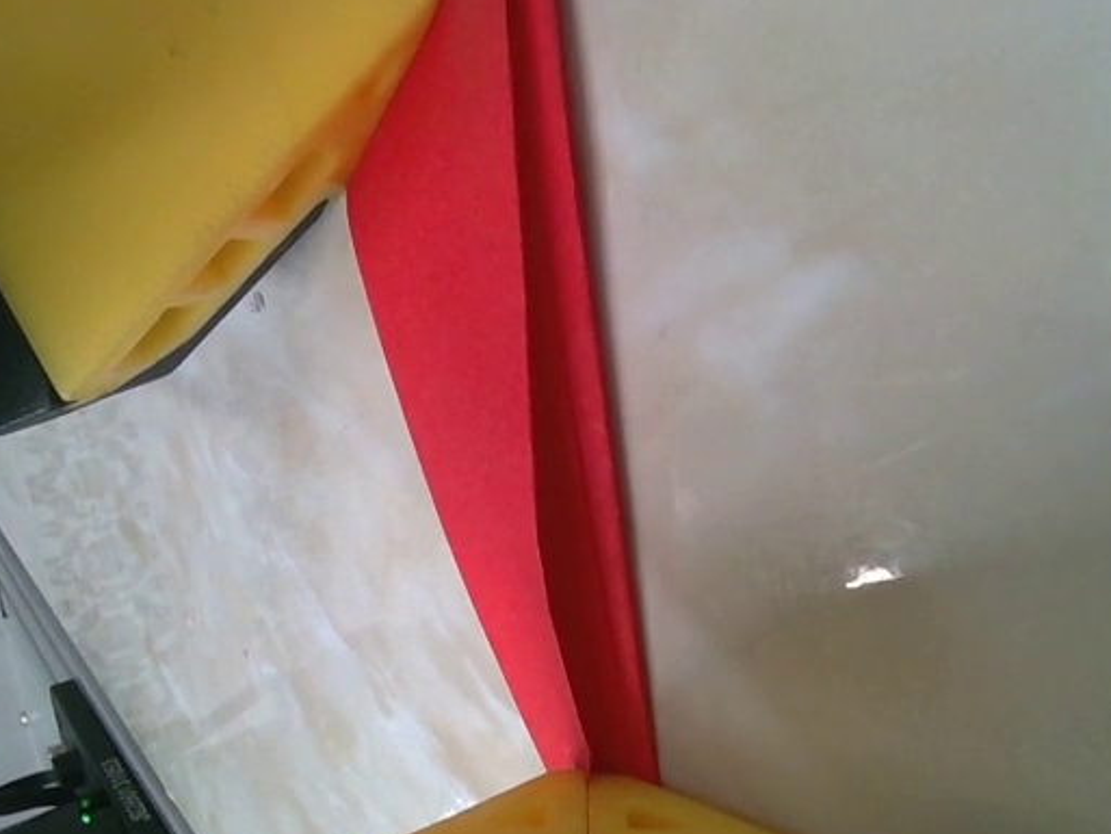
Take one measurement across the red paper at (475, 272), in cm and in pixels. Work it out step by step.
Actual span ≈ 7.6 cm
Edges: (441, 7), (536, 741)
Apparent span = √((536 - 441)² + (741 - 7)²) = 740 px
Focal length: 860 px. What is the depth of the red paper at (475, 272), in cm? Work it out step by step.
Distance from the camera = focal length × actual span / apparent span = 860 × 7.6 / 740 = 8.8 cm
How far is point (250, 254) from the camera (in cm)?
9.2
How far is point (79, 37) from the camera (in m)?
0.076
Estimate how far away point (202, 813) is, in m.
0.248
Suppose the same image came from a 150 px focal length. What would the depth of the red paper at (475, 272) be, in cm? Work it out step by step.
Distance from the camera = focal length × actual span / apparent span = 150 × 7.6 / 740 = 1.5 cm
